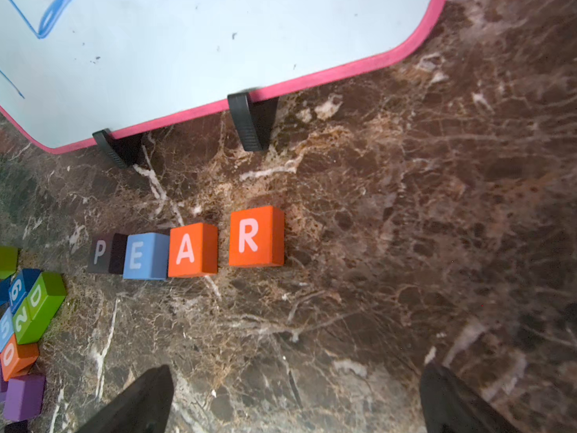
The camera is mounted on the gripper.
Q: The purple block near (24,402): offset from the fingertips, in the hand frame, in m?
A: Roughly 0.23 metres left, 0.14 metres down and 0.08 metres forward.
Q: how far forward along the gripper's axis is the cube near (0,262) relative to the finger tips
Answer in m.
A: 0.19 metres along the approach axis.
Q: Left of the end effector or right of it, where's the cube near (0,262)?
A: Confirmed: left.
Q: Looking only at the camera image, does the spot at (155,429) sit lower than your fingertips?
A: Yes.
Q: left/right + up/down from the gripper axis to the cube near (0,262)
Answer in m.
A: To center the cube near (0,262) on the tool axis, the gripper moves 0.33 metres left and 0.07 metres down.
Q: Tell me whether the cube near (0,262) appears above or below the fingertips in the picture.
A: In the picture, the cube near (0,262) is above the fingertips.
